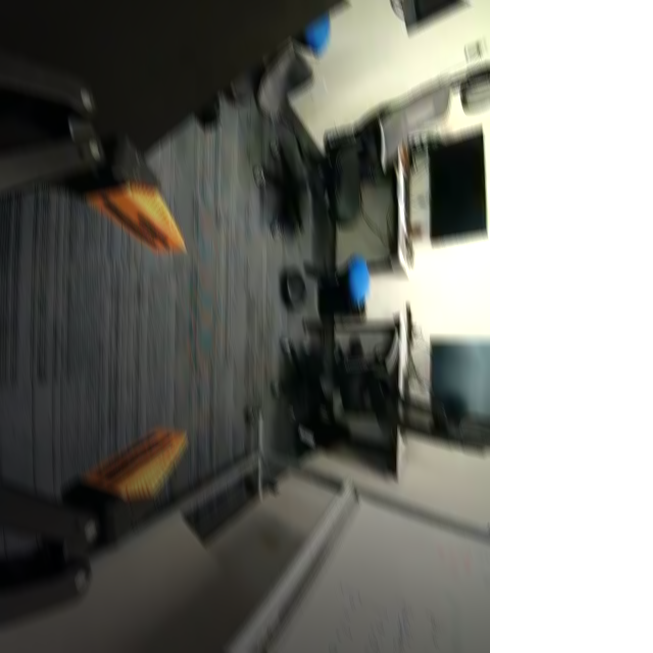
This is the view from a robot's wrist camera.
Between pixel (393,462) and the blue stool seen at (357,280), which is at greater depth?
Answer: pixel (393,462)
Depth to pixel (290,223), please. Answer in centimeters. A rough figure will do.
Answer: 204
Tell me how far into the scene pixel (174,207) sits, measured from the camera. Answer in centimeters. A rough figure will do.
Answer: 116
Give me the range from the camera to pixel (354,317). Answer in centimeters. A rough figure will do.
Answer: 247
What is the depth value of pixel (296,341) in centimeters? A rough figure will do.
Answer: 219
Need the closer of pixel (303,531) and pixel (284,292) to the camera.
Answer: pixel (303,531)
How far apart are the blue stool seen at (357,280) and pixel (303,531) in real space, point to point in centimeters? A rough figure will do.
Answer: 152
